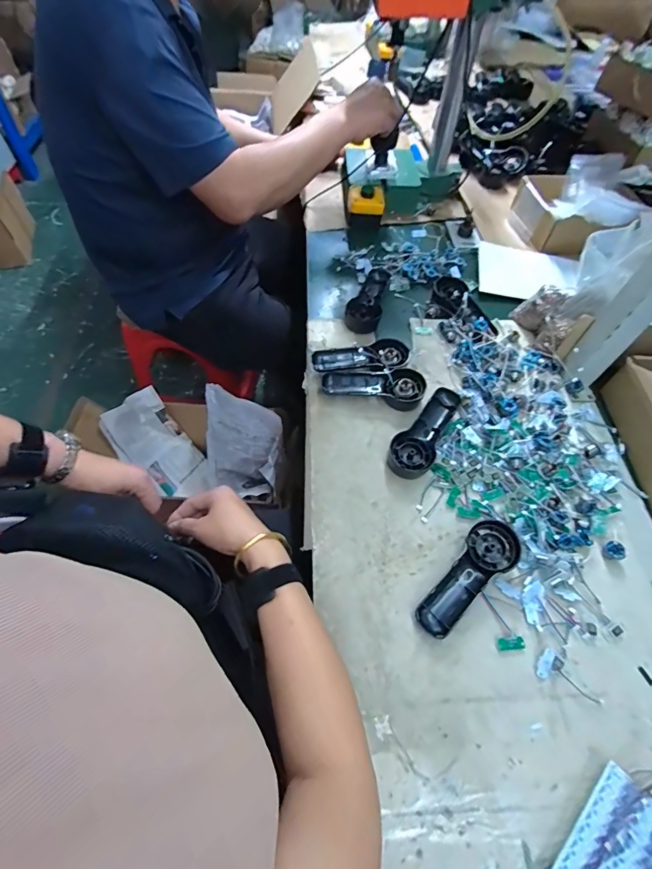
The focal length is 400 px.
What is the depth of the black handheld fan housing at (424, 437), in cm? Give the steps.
Edge pixels: (441, 388), (400, 477)
True size ≈ 13.8 cm
Size in the image = √((441 - 400)² + (477 - 388)²) = 98 px
Depth = focal length × true size / size in the image = 400 × 13.8 / 98 = 56.3 cm
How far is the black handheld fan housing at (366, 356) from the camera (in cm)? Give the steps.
Edge pixels: (311, 362), (409, 351)
True size ≈ 15.3 cm
Size in the image = √((409 - 311)² + (362 - 351)²) = 99 px
Depth = focal length × true size / size in the image = 400 × 15.3 / 99 = 61.8 cm
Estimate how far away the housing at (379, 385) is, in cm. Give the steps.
Edge pixels: (323, 375), (423, 396)
True size ≈ 15.4 cm
Size in the image = √((423 - 323)² + (396 - 375)²) = 102 px
Depth = focal length × true size / size in the image = 400 × 15.4 / 102 = 60.4 cm
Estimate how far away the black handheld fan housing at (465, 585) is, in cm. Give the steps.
Edge pixels: (511, 527), (417, 623)
True size ≈ 15.2 cm
Size in the image = √((511 - 417)² + (623 - 527)²) = 134 px
Depth = focal length × true size / size in the image = 400 × 15.2 / 134 = 45.4 cm
